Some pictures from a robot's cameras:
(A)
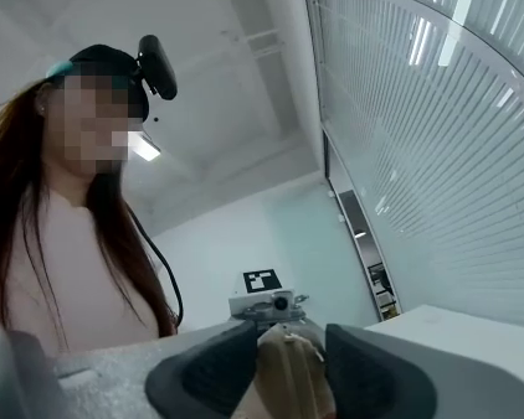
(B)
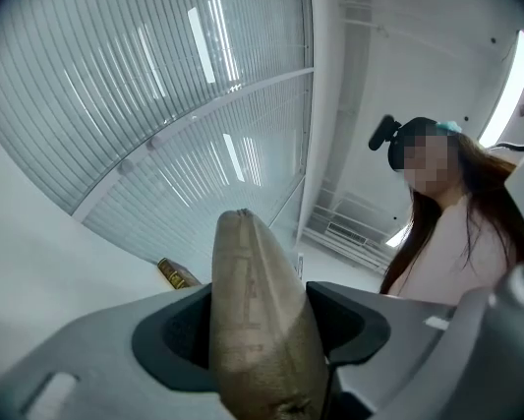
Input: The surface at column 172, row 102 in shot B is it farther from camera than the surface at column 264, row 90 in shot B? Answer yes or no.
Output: no
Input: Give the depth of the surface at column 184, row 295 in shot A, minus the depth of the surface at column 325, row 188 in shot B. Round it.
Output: -0.5 m
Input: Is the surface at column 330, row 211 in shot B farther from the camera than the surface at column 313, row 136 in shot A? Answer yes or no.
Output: yes
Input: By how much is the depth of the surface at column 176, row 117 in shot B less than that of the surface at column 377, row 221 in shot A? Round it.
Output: 0.6 m
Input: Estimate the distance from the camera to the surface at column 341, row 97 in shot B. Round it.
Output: around 1.7 m
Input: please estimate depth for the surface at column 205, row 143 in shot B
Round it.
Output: around 0.5 m
